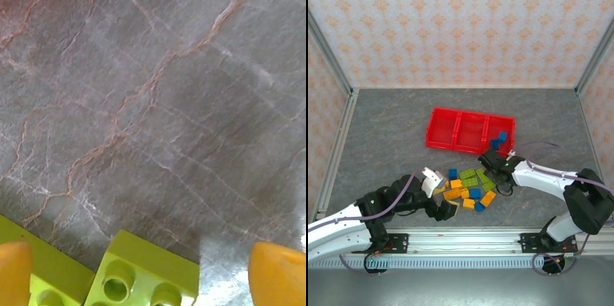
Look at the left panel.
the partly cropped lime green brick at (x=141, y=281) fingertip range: 0.5 in
